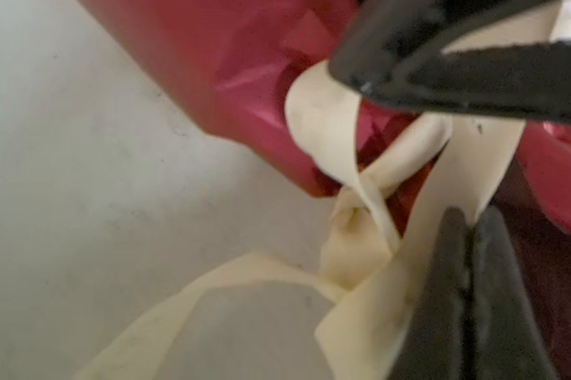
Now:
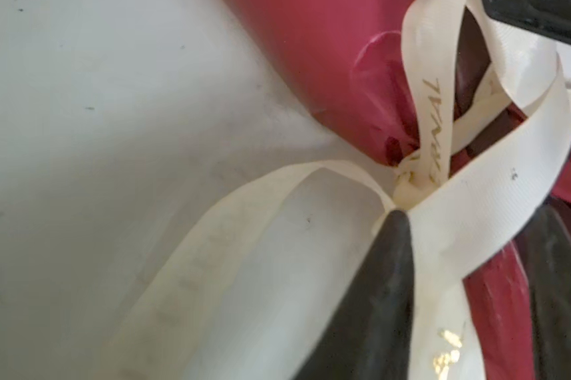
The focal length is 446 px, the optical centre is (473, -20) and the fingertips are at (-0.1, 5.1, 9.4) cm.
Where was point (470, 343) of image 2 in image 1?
out of view
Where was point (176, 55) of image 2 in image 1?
[41, 69]
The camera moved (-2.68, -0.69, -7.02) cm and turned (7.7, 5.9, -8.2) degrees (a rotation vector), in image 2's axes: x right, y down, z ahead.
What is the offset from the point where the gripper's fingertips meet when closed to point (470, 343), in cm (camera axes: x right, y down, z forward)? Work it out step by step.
Match in image 1: out of view, so can't triangulate
Depth ≈ 15.1 cm
Right of the camera ≈ -0.1 cm
Down from the camera ≈ 11.5 cm
From the fingertips = (right, down, depth) - fingertips = (-0.1, 11.5, 15.1) - (-0.1, 5.1, 9.4) = (0.0, 6.4, 5.7) cm
Between the fingers? no
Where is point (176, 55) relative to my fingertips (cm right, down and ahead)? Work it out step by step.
Match in image 1: (41, 69)
Lens distortion: small
Without the rotation = (41, 69) rotated by (-7.7, -5.9, 8.2) degrees = (-88, 71)
Disparity in x = -88 - 176 = -264 px
Pixels from centre = -88 - 473 = -561 px
Depth = (focal length · move right - pixels from centre · move ahead) / disparity = (446 · (-2.68) - (-561) · (-7.02)) / (-264) = (-1195.28 - 3938.22) / (-264) = -5133.5 / (-264) = 19.4 cm
Right of the camera ≈ -12.9 cm
Down from the camera ≈ 3.1 cm
From the fingertips = (right, down, depth) - fingertips = (-12.9, 3.1, 19.4) - (-0.1, 5.1, 9.4) = (-12.8, -2.0, 10.0) cm
Between the fingers? no
